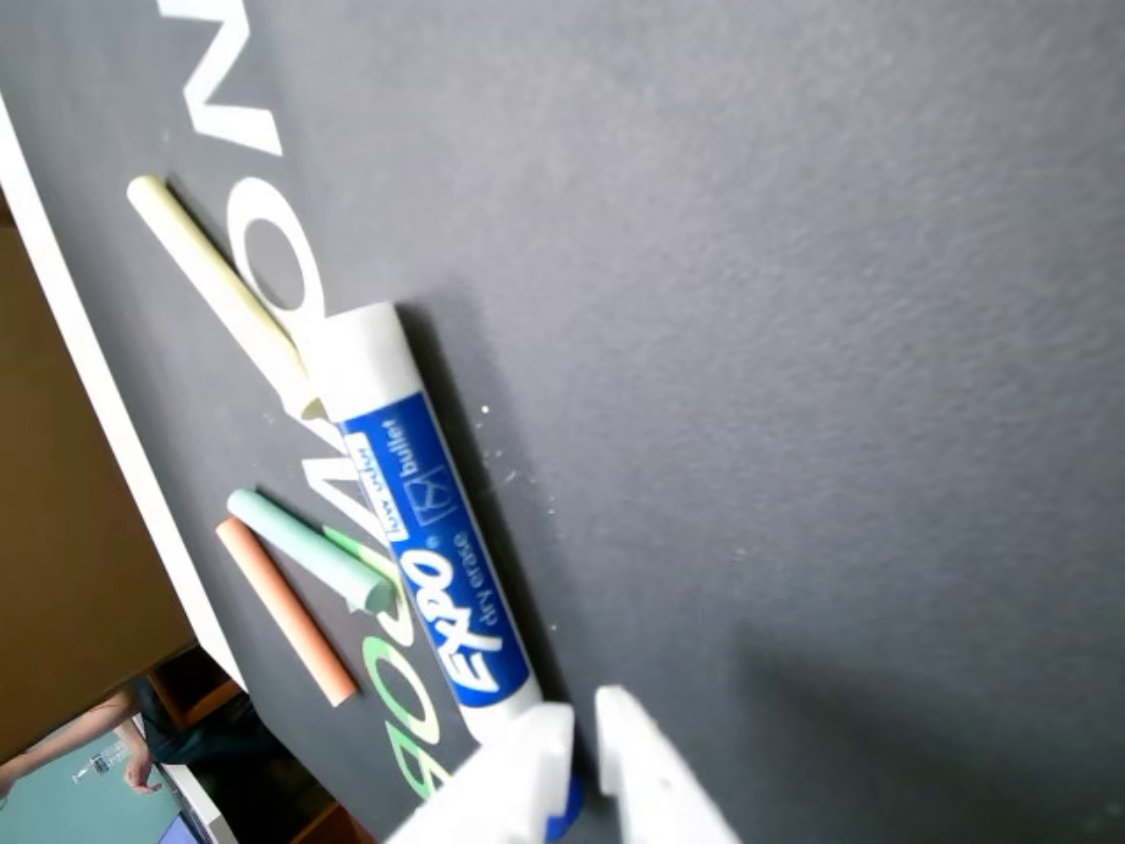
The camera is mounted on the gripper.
Judging from the image, the marker is about 8.3 cm long.
The physical width of the marker comes out to 1.6 cm.
The marker has a depth from the camera of 11.4 cm.
